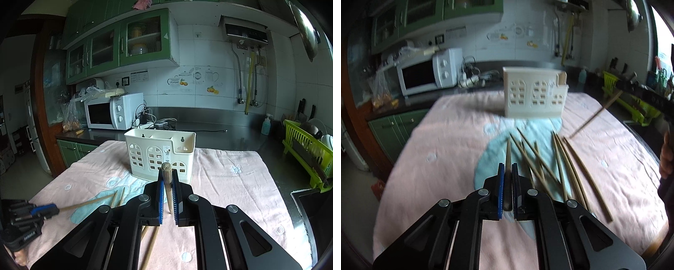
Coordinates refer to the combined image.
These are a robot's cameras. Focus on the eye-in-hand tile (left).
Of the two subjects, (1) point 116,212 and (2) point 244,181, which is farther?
(2) point 244,181

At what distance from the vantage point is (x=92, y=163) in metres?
0.467

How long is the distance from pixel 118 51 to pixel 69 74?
66.0 cm

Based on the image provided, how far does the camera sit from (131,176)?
0.399 meters

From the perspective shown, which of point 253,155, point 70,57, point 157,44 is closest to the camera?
point 253,155

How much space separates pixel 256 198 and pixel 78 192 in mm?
530

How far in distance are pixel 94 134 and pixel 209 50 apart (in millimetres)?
1134

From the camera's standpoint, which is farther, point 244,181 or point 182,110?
point 182,110

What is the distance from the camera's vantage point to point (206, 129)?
2.831 feet

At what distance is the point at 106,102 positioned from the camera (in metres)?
0.829

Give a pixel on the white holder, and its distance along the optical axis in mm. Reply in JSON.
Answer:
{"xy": [160, 153], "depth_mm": 331}

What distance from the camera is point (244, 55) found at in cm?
72.5

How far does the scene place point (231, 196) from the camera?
0.293 meters

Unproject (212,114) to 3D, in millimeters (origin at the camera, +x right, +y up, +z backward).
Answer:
(387, 222, -1005)

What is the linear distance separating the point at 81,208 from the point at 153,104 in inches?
40.02

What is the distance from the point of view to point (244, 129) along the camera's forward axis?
0.875 metres

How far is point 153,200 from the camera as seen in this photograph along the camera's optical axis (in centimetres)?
7.5

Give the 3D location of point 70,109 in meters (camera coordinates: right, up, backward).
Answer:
(-0.939, 0.314, -0.976)
